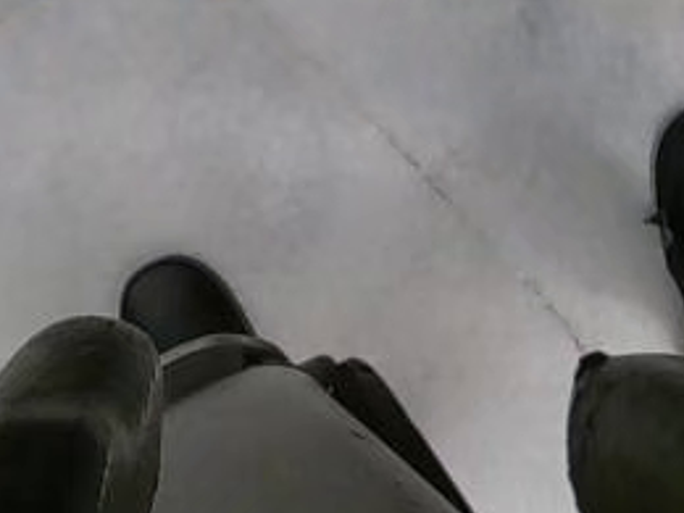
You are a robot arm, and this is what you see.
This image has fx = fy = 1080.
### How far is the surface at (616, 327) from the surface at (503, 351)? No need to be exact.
Approximately 3 inches.

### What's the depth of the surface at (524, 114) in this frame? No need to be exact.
Approximately 25 inches.

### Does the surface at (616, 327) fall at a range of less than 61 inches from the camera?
Yes.

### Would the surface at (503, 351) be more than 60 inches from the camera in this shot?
No.

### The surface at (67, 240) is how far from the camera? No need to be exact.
Approximately 24 inches.

